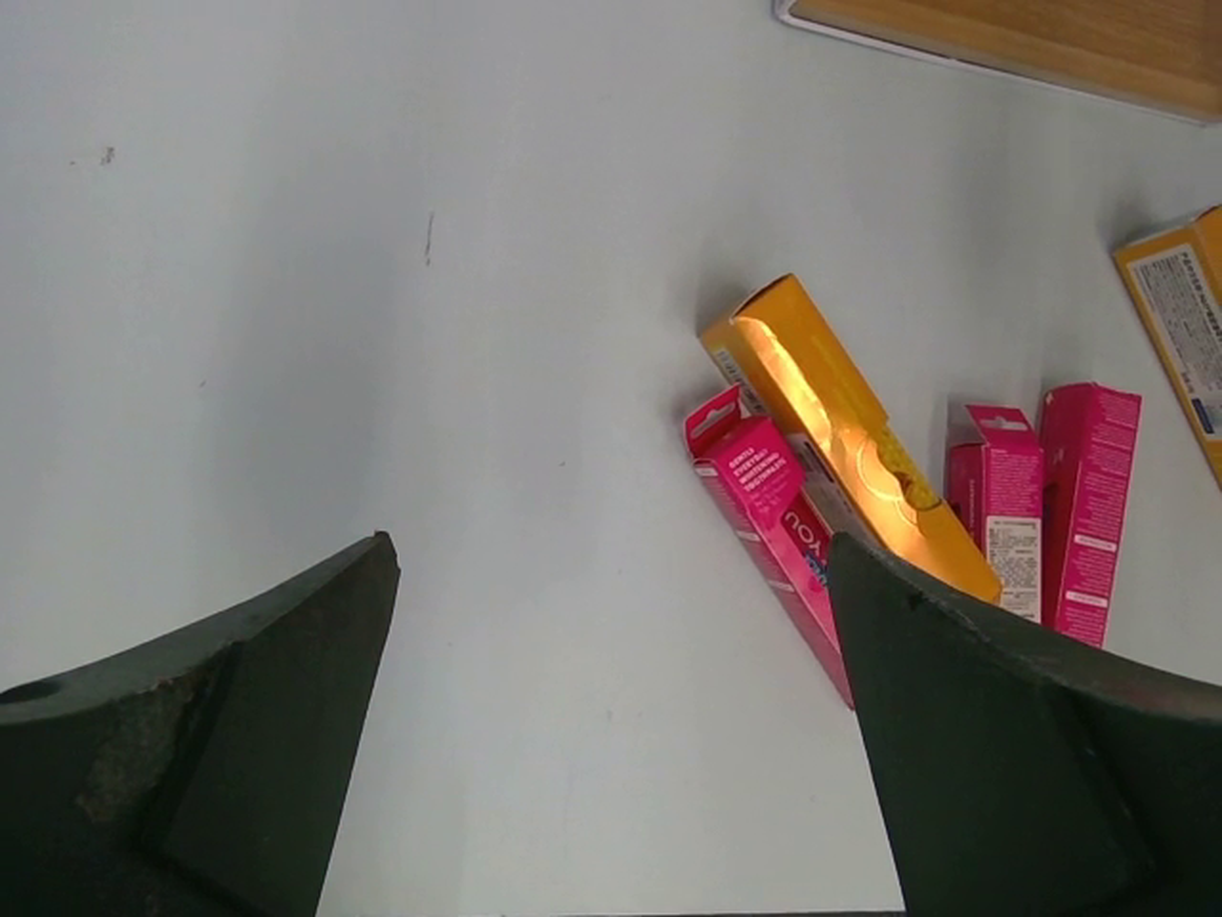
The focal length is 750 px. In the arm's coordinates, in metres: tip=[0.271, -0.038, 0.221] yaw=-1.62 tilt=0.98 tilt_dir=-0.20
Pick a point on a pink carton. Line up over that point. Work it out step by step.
Pink carton: at (745, 463)
Going straight down, the gripper lands at: (515, 538)
Offset right in the picture ≈ 0.102 m
Offset up in the picture ≈ 0.035 m
Picture right, in the arm's axes = (cos(yaw), sin(yaw)) = (cos(-1.62), sin(-1.62)) = (-0.049, -0.999)
Picture up, in the arm's axes = (-sin(yaw), cos(yaw)) = (0.999, -0.049)
Move = offset right × picture right + offset up × picture up = 0.102 × (-0.049, -0.999) + 0.035 × (0.999, -0.049) = (0.030, -0.104) m
Target = tip + move = (0.271, -0.038) + (0.030, -0.104) = (0.301, -0.142) m
Length of the move = √(0.030² + (-0.104)²) = 0.108 m
Lined up already (within 0.02 m)? 0.108 ≥ 0.02, so no
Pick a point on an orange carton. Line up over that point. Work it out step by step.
Orange carton: at (1173, 266)
Going straight down, the gripper lands at: (515, 538)
Offset right in the picture ≈ 0.365 m
Offset up in the picture ≈ 0.151 m
Picture right, in the arm's axes = (cos(yaw), sin(yaw)) = (cos(-1.62), sin(-1.62)) = (-0.049, -0.999)
Picture up, in the arm's axes = (-sin(yaw), cos(yaw)) = (0.999, -0.049)
Move = offset right × picture right + offset up × picture up = 0.365 × (-0.049, -0.999) + 0.151 × (0.999, -0.049) = (0.133, -0.372) m
Target = tip + move = (0.271, -0.038) + (0.133, -0.372) = (0.404, -0.410) m
Length of the move = √(0.133² + (-0.372)²) = 0.395 m
Lined up already (within 0.02 m)? 0.395 ≥ 0.02, so no
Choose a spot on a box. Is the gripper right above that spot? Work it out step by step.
Box: at (1089, 425)
Going straight down, the gripper lands at: (515, 538)
Offset right in the picture ≈ 0.299 m
Offset up in the picture ≈ 0.059 m
Picture right, in the arm's axes = (cos(yaw), sin(yaw)) = (cos(-1.62), sin(-1.62)) = (-0.049, -0.999)
Picture up, in the arm's axes = (-sin(yaw), cos(yaw)) = (0.999, -0.049)
Move = offset right × picture right + offset up × picture up = 0.299 × (-0.049, -0.999) + 0.059 × (0.999, -0.049) = (0.044, -0.302) m
Target = tip + move = (0.271, -0.038) + (0.044, -0.302) = (0.315, -0.340) m
Length of the move = √(0.044² + (-0.302)²) = 0.305 m
Lined up (within 0.02 m)? 0.305 ≥ 0.02, so no
